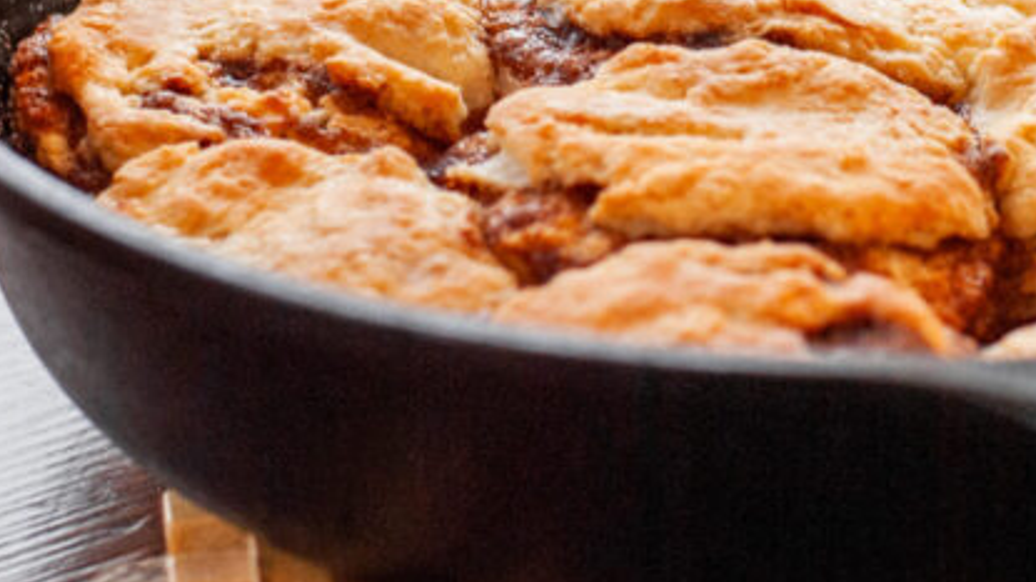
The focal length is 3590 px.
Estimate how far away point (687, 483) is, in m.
0.411
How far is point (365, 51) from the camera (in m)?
0.517
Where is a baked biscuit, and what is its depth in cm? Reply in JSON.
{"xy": [737, 166], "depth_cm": 47.5}
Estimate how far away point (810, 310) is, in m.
0.448
